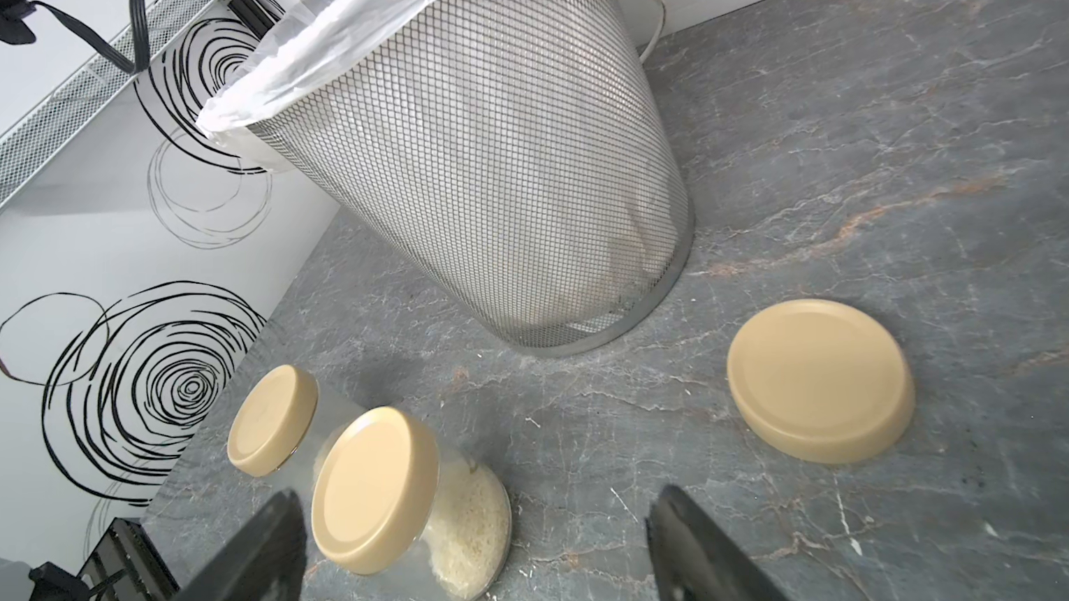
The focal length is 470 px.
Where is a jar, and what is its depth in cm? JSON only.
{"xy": [410, 509], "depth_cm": 25.4}
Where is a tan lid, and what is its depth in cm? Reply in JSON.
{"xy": [820, 377], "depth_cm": 25.1}
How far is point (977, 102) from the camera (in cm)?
30.2
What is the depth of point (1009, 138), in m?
0.28
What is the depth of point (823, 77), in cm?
38.8
